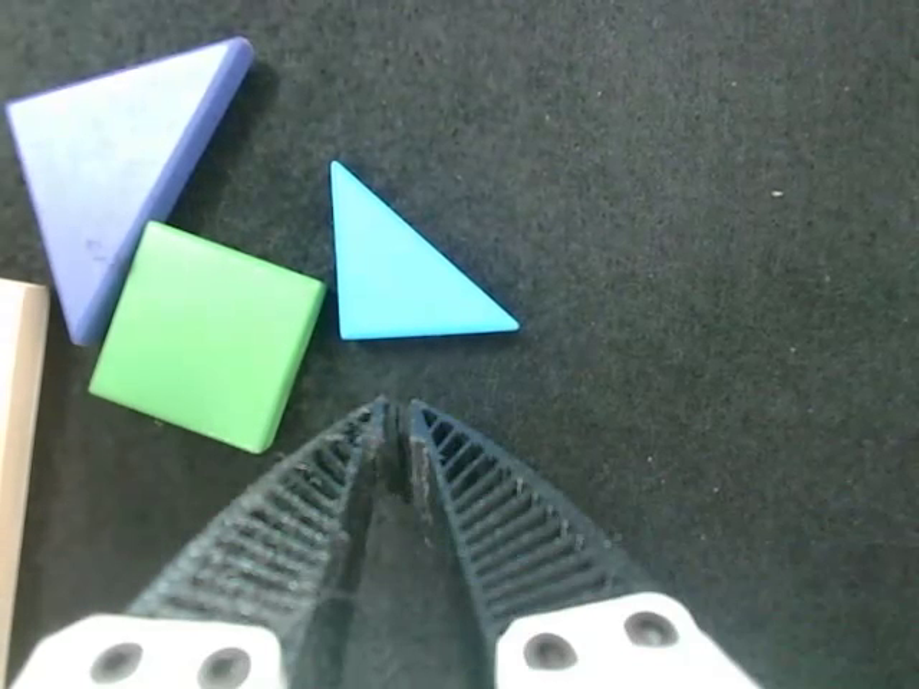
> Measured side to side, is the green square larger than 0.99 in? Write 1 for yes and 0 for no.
1
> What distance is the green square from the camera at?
5.1 in from the camera.
